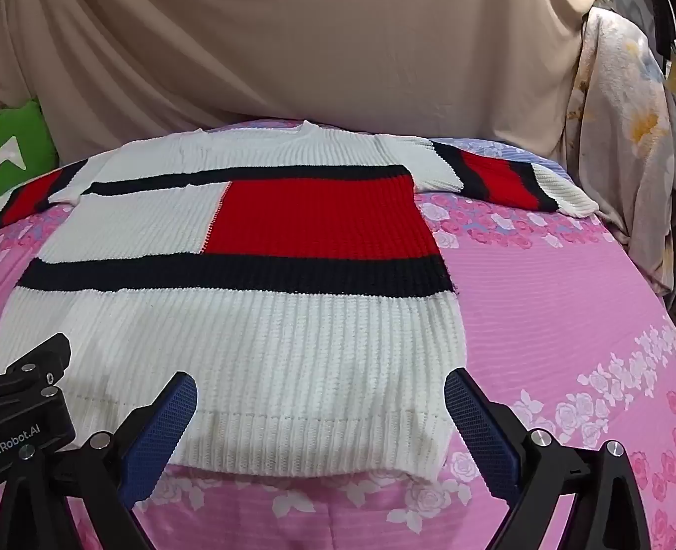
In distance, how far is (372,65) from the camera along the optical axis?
0.471m

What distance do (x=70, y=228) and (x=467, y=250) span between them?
19.10 inches

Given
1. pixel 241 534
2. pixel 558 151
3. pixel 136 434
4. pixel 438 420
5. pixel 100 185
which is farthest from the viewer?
pixel 558 151

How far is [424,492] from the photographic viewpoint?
0.149 metres

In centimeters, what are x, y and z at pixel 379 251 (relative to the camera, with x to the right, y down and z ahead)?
(4.0, -2.3, 29.5)

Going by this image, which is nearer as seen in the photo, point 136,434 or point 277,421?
point 136,434

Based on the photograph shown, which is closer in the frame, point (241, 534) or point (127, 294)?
point (241, 534)

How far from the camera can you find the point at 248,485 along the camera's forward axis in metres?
0.144

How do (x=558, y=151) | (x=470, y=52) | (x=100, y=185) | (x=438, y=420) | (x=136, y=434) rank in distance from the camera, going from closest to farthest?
(x=136, y=434), (x=438, y=420), (x=100, y=185), (x=470, y=52), (x=558, y=151)

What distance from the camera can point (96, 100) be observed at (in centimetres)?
43.8

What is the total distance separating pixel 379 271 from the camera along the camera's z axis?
10.76 inches

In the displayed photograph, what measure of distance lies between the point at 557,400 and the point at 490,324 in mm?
97

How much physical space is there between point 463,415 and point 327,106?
58.6 centimetres

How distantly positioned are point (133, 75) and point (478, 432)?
74.0 cm

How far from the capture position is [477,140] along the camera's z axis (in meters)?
0.531

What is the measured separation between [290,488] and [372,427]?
0.063 meters

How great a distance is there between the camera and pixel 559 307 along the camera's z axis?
0.279 metres

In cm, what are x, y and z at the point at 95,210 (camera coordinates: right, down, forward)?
(-31.2, -8.8, 30.0)

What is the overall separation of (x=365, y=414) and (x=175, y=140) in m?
0.501

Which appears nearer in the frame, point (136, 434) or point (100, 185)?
point (136, 434)

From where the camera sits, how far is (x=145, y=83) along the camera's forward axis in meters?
0.449

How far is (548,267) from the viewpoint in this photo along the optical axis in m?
0.325

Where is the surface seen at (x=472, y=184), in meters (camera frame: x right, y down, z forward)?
(0.211, -0.143, 0.436)
